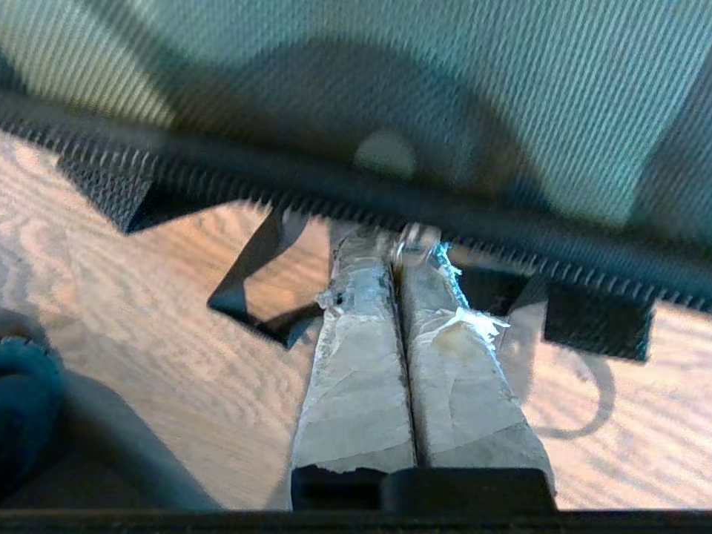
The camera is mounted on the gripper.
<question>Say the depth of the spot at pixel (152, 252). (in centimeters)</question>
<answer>31.5</answer>
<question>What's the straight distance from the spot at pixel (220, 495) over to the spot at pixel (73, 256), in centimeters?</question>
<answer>22.9</answer>
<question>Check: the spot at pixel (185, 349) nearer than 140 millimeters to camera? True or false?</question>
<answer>false</answer>
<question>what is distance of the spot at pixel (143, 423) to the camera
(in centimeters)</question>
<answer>39.6</answer>
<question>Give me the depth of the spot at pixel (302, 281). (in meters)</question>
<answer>0.283</answer>
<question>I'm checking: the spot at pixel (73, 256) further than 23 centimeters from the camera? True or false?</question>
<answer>true</answer>
